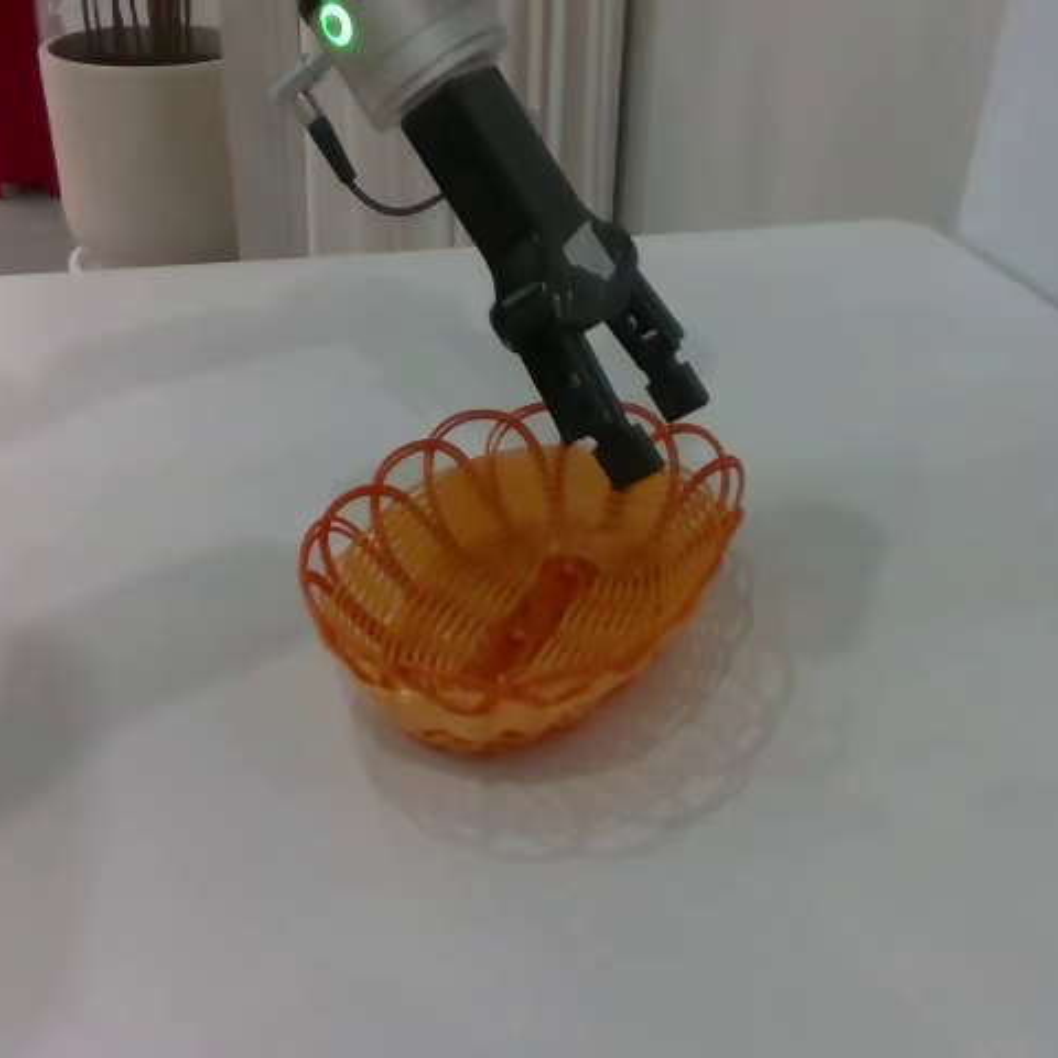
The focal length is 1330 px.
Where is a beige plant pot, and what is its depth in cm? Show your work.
Pixel: (144, 131)
Opposite edges: (57, 154), (226, 140)
Apparent size = √((226 - 57)² + (154 - 140)²) = 170 px
Real size ≈ 22.4 cm
Depth = focal length × real size / apparent size = 1330 × 22.4 / 170 = 175.2 cm
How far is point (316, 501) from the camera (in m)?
0.51
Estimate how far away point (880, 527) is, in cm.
50.2
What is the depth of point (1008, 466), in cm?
54.5
